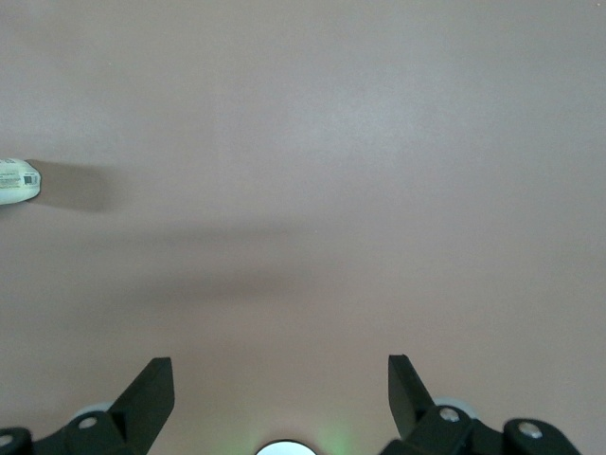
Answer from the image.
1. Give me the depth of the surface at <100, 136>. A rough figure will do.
Approx. 62 centimeters
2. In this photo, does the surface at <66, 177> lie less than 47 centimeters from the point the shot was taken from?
Nope
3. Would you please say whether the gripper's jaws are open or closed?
The gripper's jaws are open, with a wide gap between them.
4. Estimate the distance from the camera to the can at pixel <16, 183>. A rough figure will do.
Approx. 58 centimeters
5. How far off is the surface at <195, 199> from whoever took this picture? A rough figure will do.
Approx. 64 centimeters
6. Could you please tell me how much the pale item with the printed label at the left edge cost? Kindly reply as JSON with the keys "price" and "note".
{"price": null, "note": "The photo doesn't show what the item cost, so I can't tell."}
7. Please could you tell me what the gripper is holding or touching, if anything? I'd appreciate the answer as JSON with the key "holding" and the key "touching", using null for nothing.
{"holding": null, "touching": null}
